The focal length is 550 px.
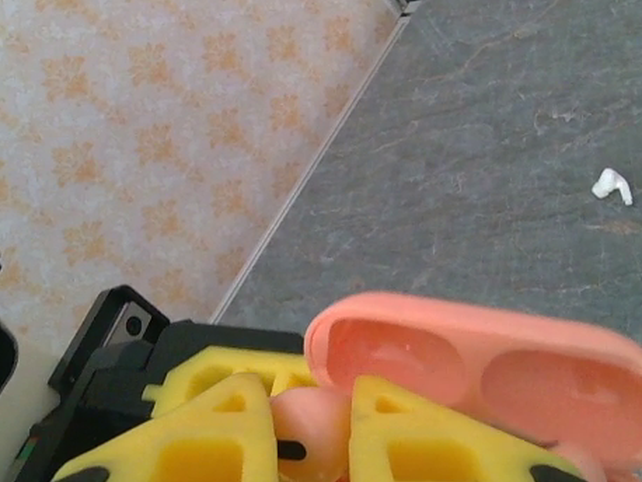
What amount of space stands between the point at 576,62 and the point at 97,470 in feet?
1.775

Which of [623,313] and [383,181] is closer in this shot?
[623,313]

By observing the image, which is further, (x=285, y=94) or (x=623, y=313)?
(x=285, y=94)

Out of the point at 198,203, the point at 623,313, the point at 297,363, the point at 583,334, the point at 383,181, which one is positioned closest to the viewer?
the point at 583,334

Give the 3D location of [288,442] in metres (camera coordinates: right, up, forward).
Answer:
(-0.005, -0.030, 0.084)

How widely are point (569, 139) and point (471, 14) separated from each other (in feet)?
0.852

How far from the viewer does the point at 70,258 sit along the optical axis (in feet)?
2.092

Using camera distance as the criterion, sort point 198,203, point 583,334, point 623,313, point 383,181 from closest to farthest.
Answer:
point 583,334, point 623,313, point 383,181, point 198,203

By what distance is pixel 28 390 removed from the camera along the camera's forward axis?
0.476ft

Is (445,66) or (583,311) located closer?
(583,311)

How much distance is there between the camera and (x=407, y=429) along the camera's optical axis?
75 millimetres

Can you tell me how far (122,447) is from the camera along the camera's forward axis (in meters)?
0.070

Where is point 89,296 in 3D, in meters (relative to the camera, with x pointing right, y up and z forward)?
(-0.280, -0.066, 0.662)

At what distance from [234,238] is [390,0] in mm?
426

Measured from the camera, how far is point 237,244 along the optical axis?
0.762m

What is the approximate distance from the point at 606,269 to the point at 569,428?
13.40 inches

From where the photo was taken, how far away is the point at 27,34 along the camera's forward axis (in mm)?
554

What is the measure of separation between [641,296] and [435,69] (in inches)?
14.41

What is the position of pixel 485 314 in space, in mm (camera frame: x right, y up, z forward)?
(27, -12, 91)

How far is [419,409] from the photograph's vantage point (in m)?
0.080

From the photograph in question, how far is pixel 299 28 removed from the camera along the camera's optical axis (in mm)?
736

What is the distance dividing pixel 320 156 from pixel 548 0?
1.050 ft

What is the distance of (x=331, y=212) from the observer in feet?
2.062
